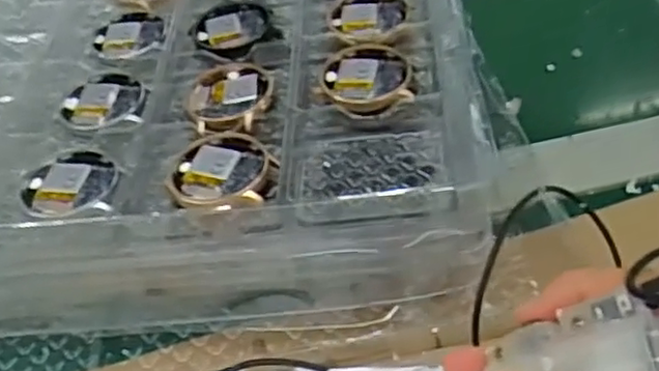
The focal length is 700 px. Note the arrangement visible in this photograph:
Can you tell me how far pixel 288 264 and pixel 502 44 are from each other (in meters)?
0.24

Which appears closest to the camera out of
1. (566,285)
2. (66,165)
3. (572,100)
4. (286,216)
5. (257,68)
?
(566,285)

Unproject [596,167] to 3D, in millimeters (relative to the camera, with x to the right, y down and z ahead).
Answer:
(144, -10, 376)

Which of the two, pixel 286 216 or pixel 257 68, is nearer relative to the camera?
pixel 286 216

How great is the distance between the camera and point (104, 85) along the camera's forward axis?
0.36 m

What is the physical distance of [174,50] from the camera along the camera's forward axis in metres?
0.38

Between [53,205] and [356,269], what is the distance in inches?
5.33

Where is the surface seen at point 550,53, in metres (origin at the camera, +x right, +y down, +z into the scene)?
(0.143, -0.086, 0.452)

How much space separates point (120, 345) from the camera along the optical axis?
331 mm

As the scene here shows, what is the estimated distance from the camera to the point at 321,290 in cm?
31.2

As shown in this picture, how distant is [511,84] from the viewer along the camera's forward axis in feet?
1.42

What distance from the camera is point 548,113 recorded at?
1.351ft

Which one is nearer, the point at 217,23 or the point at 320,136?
the point at 320,136

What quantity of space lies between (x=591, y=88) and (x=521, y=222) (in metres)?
0.13

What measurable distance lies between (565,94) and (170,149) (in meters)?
0.24

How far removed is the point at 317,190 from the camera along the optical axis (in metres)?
0.30

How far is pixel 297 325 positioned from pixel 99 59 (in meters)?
0.18

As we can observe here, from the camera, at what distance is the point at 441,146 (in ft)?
1.01

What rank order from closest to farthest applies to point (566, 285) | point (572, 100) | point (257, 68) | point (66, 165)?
point (566, 285), point (66, 165), point (257, 68), point (572, 100)

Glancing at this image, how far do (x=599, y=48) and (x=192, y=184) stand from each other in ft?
0.95

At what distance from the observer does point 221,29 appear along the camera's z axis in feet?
1.28

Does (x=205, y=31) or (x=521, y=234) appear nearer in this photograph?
(x=521, y=234)

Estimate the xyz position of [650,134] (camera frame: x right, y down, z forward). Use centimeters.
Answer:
(17.8, -2.8, 38.7)
